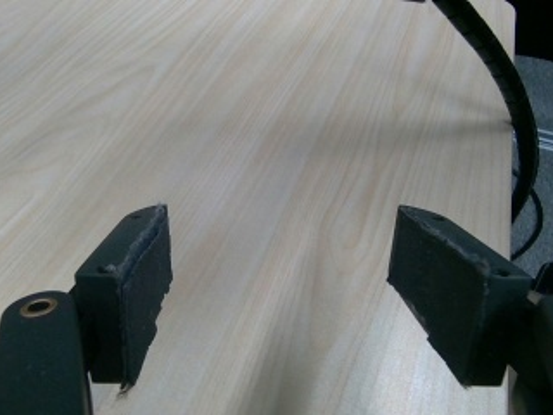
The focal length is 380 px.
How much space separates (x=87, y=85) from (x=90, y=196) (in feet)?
0.326

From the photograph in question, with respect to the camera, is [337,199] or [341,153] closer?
[337,199]

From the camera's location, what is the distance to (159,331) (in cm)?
15.0

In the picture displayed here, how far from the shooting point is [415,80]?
0.862 feet

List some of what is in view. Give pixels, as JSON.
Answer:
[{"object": "black cable", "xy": [500, 78]}]

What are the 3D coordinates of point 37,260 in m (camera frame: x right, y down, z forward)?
(-0.111, 0.025, 0.166)

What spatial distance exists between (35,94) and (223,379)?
0.221 meters

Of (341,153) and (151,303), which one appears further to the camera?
(341,153)

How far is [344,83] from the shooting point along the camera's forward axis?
0.842ft

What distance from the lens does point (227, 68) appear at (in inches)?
10.31

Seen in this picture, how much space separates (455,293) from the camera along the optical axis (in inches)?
3.21

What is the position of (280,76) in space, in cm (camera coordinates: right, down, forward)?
(0.3, -9.0, 25.8)

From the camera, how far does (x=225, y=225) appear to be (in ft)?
0.601

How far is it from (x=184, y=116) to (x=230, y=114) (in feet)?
0.095

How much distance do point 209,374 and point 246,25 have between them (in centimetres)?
26.2

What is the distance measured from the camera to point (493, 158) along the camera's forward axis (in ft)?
0.726

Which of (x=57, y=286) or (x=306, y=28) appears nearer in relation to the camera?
(x=57, y=286)

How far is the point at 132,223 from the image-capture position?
0.284 feet
